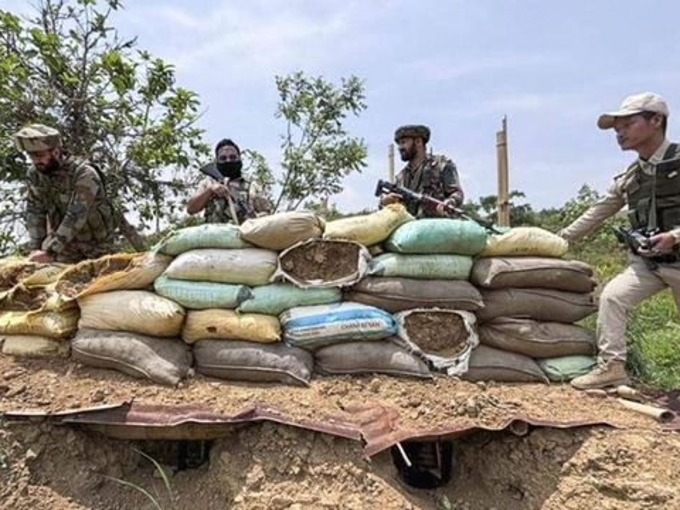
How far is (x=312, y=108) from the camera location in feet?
22.2

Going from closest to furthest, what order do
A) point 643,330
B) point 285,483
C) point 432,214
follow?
point 285,483 → point 432,214 → point 643,330

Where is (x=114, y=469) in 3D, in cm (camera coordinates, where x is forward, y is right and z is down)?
(229, -108, 102)

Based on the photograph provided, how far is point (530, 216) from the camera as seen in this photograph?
15.6m

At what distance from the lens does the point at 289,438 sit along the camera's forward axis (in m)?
2.21

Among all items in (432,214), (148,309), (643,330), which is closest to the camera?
(148,309)

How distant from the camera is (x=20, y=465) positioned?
2.13 meters

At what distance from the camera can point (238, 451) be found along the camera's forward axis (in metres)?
2.24

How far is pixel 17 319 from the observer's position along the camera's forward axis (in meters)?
2.56

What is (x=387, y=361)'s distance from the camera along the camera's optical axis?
2616mm

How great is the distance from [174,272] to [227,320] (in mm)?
387

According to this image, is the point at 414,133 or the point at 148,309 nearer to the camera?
the point at 148,309

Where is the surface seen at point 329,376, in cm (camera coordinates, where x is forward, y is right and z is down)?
(261, -6, 63)

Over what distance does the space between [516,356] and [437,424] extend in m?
0.76

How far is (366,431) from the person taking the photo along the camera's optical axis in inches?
86.8

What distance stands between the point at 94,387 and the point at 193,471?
0.65 metres

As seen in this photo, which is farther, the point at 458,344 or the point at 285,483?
the point at 458,344

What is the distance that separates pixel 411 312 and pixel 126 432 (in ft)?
5.07

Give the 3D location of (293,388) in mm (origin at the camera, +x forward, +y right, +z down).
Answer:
(2472, -233, 668)

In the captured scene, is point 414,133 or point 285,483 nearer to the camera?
point 285,483

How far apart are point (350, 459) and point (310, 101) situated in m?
5.50

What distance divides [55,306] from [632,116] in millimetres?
3122

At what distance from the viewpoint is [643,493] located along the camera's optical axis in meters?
2.08
